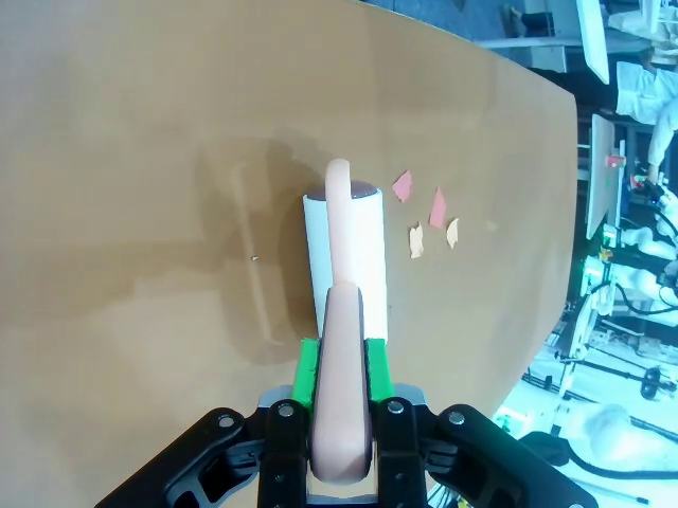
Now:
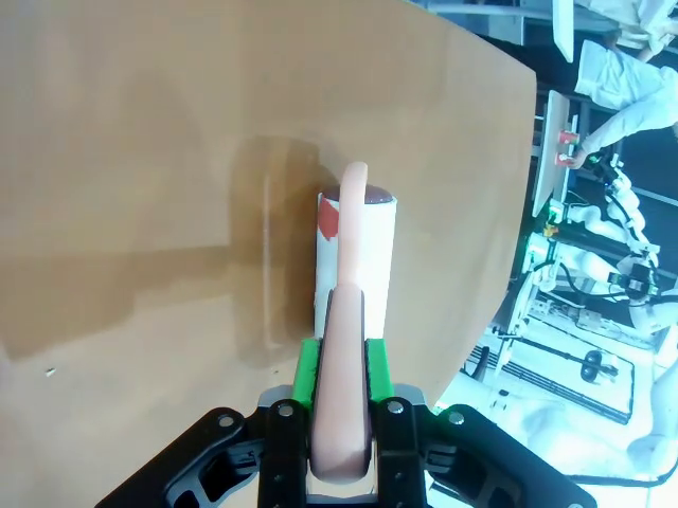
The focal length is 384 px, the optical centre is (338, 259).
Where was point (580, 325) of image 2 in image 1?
[640, 353]
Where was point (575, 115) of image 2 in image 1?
[622, 140]
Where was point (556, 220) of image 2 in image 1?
[611, 244]
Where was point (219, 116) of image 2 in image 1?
[361, 113]
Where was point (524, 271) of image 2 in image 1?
[582, 294]
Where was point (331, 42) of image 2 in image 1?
[419, 72]
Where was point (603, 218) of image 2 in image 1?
[655, 238]
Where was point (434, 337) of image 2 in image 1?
[502, 323]
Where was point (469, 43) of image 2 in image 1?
[511, 72]
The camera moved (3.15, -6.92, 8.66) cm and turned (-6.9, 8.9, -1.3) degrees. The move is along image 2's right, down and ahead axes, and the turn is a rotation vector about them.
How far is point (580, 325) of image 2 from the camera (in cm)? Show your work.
Same point in image 1: (640, 353)
Lens distortion: too large to triangulate
Depth by eye ≈ 402.3 cm
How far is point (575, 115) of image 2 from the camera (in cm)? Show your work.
Same point in image 1: (622, 140)
Lens distortion: too large to triangulate
Depth by eye ≈ 359.2 cm
